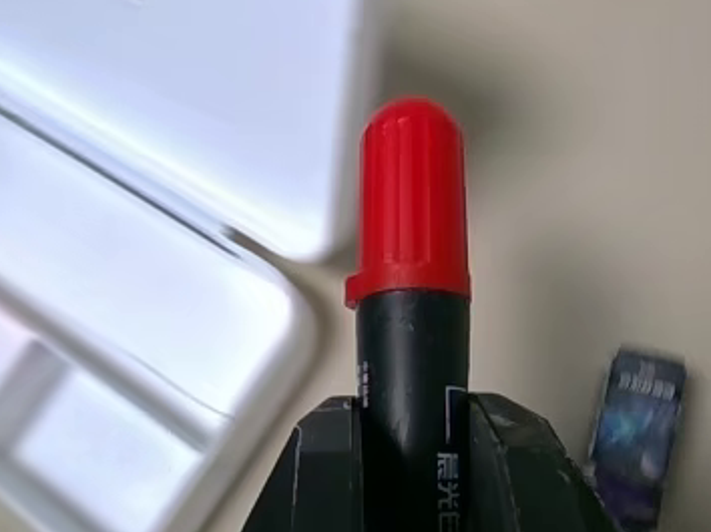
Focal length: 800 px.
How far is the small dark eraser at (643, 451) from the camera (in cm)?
18.6
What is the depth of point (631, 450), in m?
0.19
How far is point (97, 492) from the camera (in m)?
0.22
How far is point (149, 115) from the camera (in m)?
0.22
